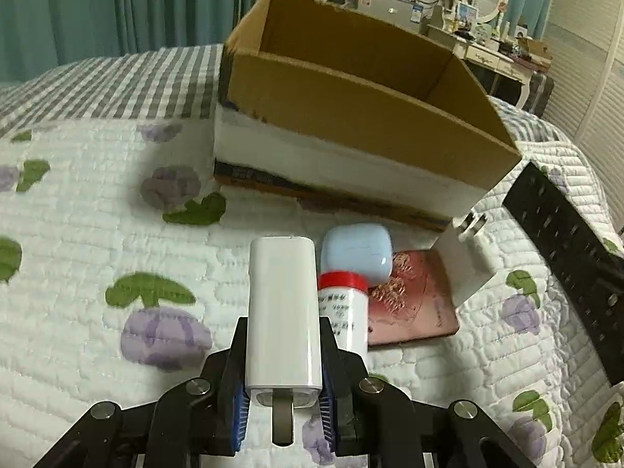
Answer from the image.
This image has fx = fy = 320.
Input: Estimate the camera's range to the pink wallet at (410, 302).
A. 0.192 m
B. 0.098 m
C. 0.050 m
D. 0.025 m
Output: A
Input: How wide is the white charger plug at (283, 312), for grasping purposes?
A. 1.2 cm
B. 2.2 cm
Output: B
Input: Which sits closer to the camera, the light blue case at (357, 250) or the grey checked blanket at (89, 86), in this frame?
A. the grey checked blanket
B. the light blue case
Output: B
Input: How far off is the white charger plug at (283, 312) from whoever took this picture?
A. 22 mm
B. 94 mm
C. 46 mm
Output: B
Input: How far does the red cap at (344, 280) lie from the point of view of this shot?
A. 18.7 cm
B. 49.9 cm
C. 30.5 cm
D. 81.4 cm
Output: A
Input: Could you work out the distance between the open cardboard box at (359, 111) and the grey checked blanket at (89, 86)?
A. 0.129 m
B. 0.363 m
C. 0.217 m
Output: B
